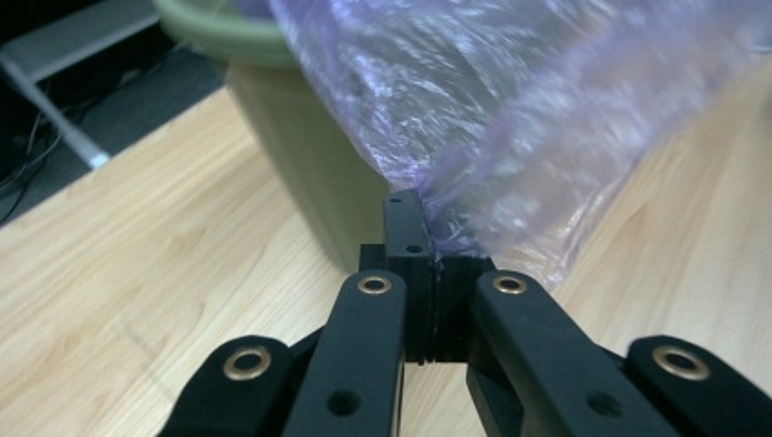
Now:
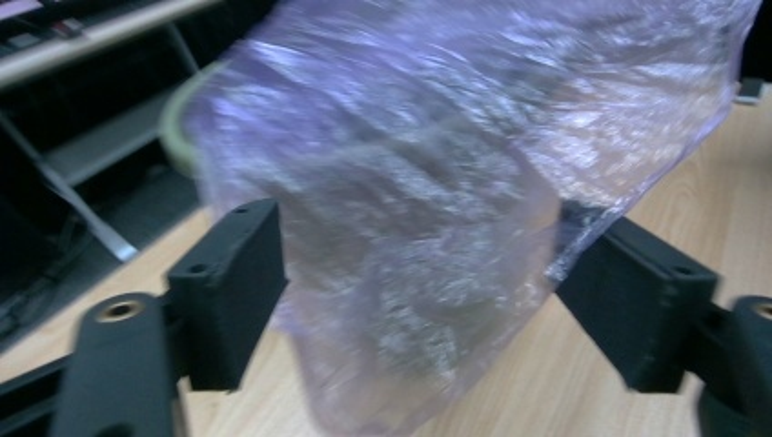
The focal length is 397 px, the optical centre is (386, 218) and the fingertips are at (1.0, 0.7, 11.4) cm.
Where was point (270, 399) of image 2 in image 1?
[262, 297]
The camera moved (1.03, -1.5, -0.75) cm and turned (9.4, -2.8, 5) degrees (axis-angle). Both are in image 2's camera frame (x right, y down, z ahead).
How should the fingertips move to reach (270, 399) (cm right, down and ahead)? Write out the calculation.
In image 1: (262, 297)
Lens distortion: small, but the parallax is too slight for a reliable depth
Depth ~ 28.8 cm
Right of the camera = (x - centre x) * depth / focal length = (270 - 386) * 28.8 / 397 = -8.4 cm
Down from the camera = (y - centre y) * depth / focal length = (399 - 218) * 28.8 / 397 = 13.1 cm
Offset = (right, down, depth) - fingertips = (-8.4, 13.1, 28.8) - (1.0, 0.7, 11.4) = (-9.4, 12.4, 17.4) cm
Between the fingers? no
